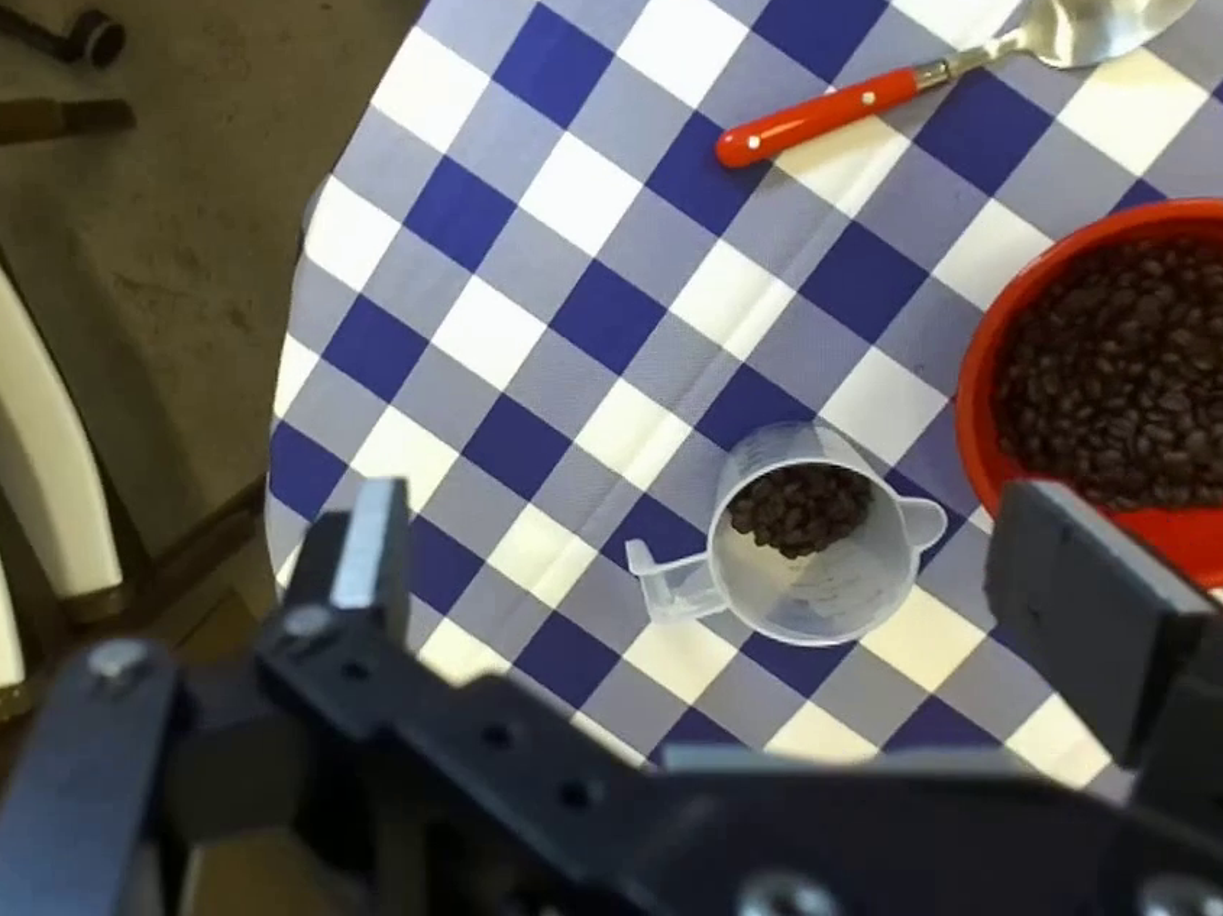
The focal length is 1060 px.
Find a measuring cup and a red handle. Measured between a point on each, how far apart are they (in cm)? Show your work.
Measuring cup: at (814, 599), depth ≈ 48.8 cm
Red handle: at (814, 117), depth ≈ 46.8 cm
Offset in the image plane ≈ 21.7 cm
Depth offset = 48.8 - 46.8 = 2.0 cm
Straight-line distance = √(offset in the image plane² + depth offset²) = √(21.7² + 2.0²) = 21.8 cm
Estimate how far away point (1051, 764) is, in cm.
53.4
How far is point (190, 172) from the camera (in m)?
1.401
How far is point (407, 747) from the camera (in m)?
0.091
